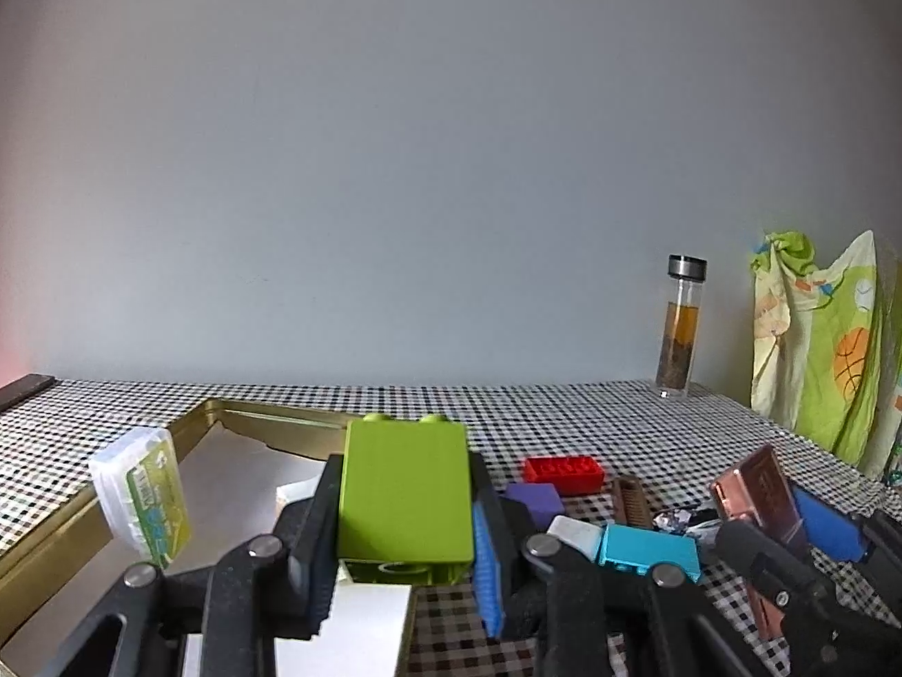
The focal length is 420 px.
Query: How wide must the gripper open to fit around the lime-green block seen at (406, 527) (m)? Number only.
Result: 0.031
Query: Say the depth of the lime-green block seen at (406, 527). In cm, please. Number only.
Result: 9.0
